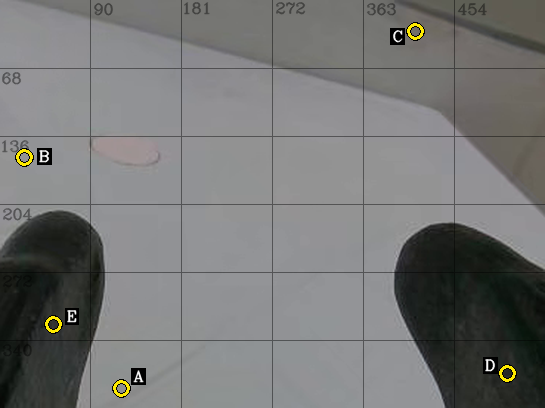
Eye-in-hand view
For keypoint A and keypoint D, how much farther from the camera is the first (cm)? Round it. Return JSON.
{"value_cm": 14}
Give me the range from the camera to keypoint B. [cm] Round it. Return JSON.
{"value_cm": 36}
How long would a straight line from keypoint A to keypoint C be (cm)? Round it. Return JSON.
{"value_cm": 75}
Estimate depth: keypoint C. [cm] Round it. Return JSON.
{"value_cm": 85}
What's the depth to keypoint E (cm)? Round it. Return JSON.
{"value_cm": 7}
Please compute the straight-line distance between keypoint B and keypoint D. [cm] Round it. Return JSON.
{"value_cm": 34}
